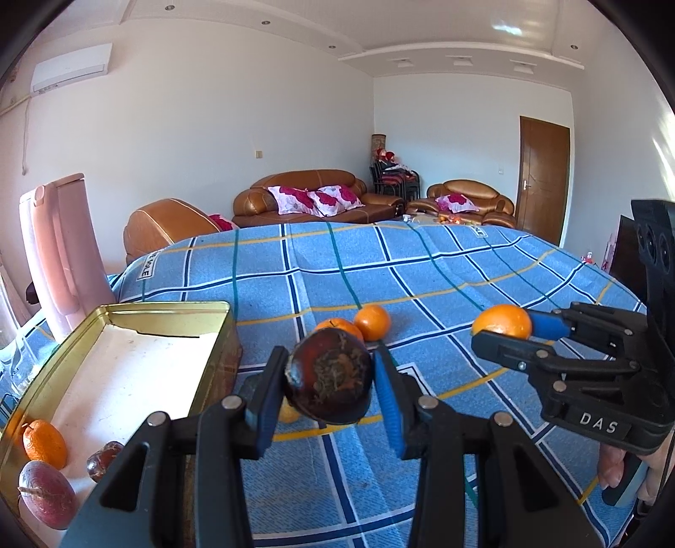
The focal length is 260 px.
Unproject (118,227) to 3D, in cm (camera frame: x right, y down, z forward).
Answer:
(-184.9, -52.9, 165.2)

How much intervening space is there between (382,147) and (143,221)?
4.151 meters

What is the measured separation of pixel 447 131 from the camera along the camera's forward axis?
3.293 m

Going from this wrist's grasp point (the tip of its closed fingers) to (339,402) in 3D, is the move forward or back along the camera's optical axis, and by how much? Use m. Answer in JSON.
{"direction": "back", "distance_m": 0.036}

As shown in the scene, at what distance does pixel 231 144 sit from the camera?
2272mm

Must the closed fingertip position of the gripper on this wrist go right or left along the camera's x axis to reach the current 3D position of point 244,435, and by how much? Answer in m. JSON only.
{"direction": "left", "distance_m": 0.026}

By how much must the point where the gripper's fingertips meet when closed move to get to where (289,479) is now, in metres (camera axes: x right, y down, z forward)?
(-0.026, 0.088, 0.000)

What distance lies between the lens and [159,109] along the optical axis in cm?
152.1

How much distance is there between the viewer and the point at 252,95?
2181mm

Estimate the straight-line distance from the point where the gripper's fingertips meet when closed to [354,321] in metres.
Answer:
0.130

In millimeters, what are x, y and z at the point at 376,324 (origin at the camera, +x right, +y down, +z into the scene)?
(46, 36, 250)

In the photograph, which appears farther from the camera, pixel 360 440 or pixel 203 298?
pixel 203 298

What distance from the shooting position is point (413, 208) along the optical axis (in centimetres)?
326.4

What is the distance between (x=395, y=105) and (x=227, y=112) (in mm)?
3017

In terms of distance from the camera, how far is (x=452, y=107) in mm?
3066

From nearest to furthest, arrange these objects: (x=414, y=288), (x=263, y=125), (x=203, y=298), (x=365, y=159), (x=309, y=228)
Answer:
1. (x=203, y=298)
2. (x=414, y=288)
3. (x=309, y=228)
4. (x=263, y=125)
5. (x=365, y=159)

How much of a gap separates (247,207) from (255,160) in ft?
2.171

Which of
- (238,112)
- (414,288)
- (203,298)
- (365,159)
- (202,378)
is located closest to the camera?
(202,378)

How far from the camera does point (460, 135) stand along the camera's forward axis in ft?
10.494

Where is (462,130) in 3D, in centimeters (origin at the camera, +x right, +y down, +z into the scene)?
(211.0, -251.1, 314.2)

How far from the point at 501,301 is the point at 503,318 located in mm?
231

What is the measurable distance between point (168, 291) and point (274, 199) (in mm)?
2273

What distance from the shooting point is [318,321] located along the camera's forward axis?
0.285 metres

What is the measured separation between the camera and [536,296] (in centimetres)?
31.8

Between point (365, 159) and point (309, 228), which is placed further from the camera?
point (365, 159)

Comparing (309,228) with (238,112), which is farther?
(238,112)

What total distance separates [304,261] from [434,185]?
3.973 meters
